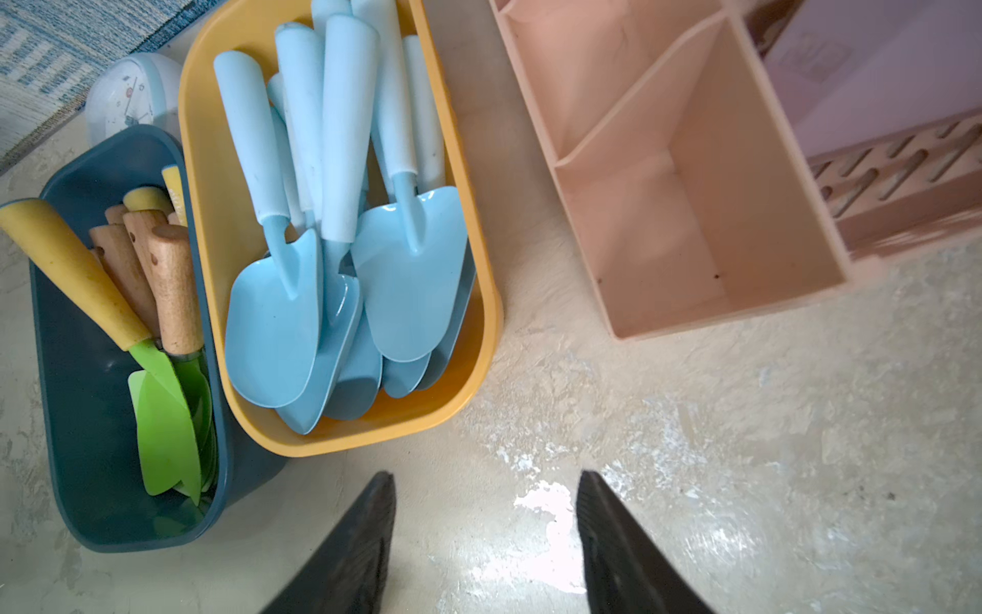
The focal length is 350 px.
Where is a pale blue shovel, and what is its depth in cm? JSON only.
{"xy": [277, 288], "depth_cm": 20.6}
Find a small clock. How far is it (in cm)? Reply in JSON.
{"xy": [131, 96], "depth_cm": 28.4}
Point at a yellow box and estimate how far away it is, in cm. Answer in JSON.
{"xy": [243, 24], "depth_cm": 20.9}
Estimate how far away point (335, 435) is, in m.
0.183
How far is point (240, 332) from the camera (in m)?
0.201
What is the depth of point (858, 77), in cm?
9.2
